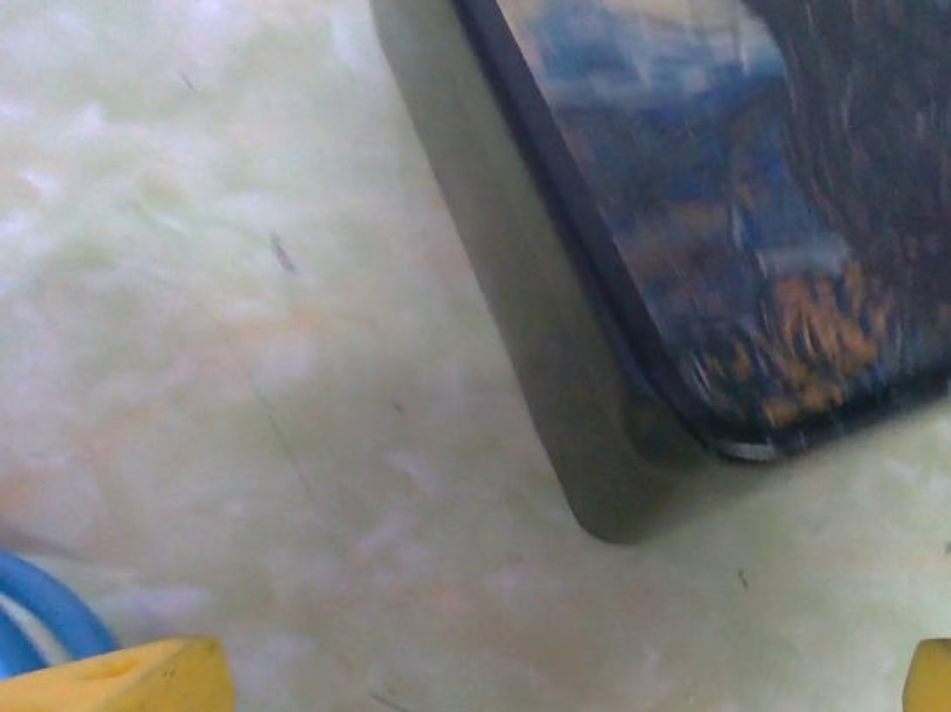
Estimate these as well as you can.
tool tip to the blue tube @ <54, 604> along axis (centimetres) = 3.0
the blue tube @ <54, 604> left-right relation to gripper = left
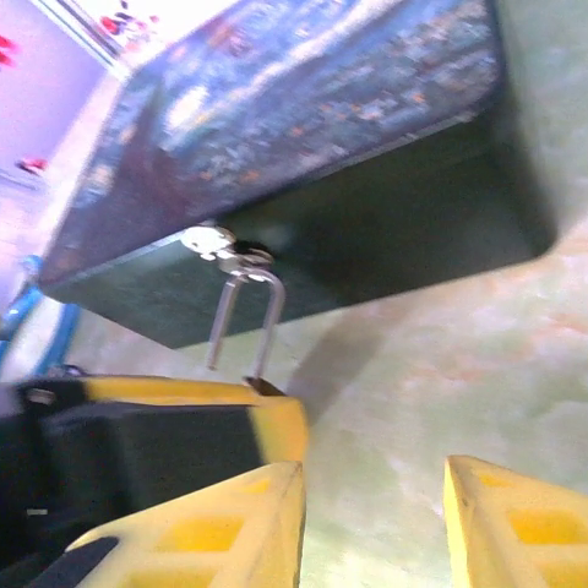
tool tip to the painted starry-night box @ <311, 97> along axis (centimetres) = 12.9
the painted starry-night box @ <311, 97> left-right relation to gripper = left
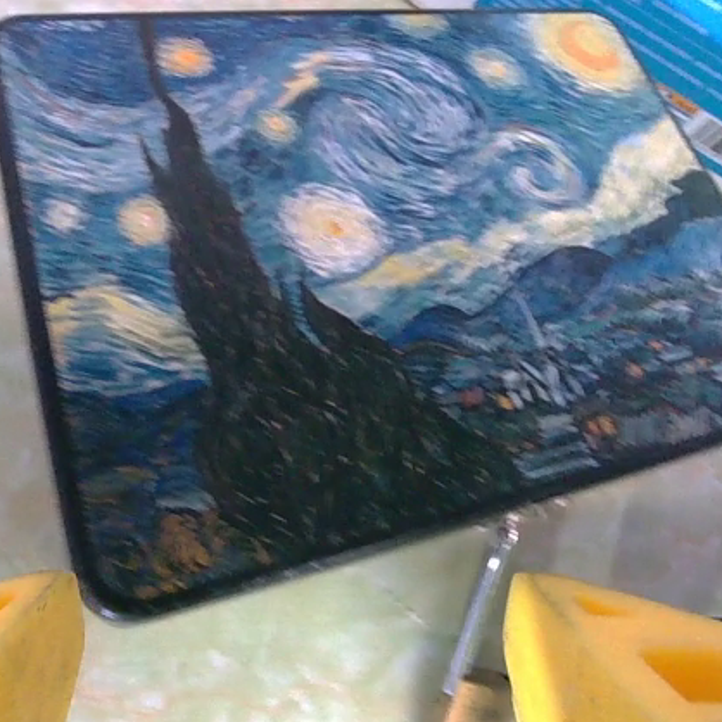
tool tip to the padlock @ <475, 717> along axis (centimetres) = 6.8
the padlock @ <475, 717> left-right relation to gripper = right
